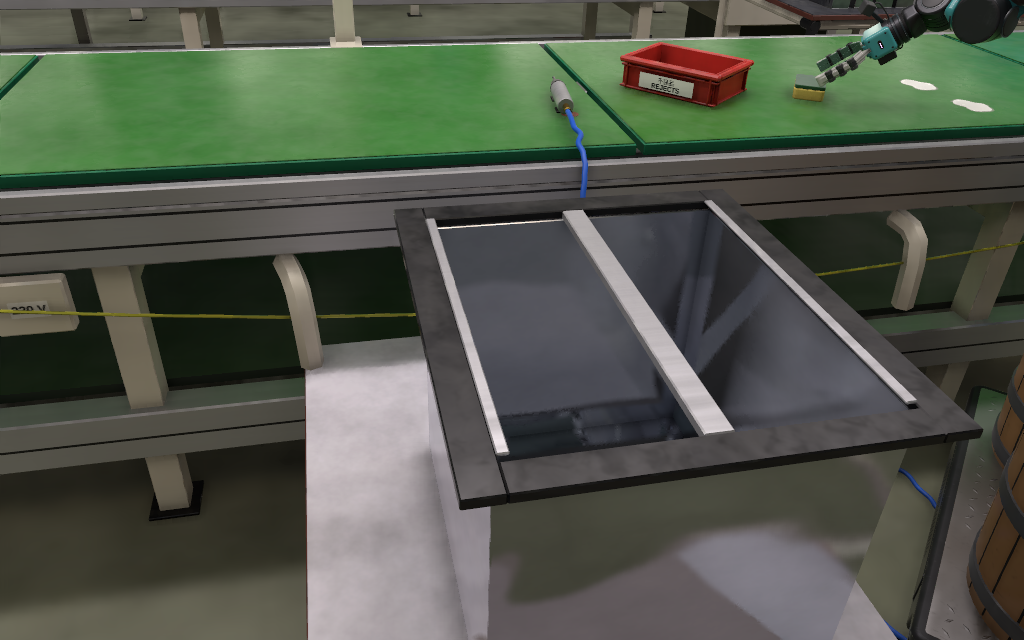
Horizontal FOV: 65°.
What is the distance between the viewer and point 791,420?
99.5 cm

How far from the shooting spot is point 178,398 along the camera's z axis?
1565mm

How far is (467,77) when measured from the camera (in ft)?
6.02

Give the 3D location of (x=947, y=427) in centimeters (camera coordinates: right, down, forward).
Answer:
(40.2, 9.9, 74.0)

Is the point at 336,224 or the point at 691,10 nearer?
the point at 336,224

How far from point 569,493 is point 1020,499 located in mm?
934

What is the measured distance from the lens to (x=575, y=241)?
44.90 inches

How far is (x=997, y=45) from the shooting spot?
7.436 ft

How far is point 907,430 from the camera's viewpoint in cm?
73.4

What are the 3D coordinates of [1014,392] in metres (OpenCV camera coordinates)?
(1.005, 0.145, 1.605)

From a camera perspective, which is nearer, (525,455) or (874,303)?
(525,455)

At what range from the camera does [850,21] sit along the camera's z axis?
2.44 metres

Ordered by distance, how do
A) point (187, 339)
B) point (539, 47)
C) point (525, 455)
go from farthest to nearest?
point (539, 47), point (187, 339), point (525, 455)

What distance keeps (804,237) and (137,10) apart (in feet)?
16.01

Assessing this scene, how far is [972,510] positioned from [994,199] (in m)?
0.65

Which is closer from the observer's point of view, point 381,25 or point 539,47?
point 539,47

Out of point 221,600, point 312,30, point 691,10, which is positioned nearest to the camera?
point 221,600

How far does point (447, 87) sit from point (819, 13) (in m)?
1.31

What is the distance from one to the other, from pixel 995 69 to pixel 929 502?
3.665ft

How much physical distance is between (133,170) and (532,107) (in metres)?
0.77

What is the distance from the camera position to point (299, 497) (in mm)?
1735

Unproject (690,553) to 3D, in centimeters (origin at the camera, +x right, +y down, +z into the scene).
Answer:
(18.0, 23.5, 80.8)

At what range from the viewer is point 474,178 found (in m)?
1.40
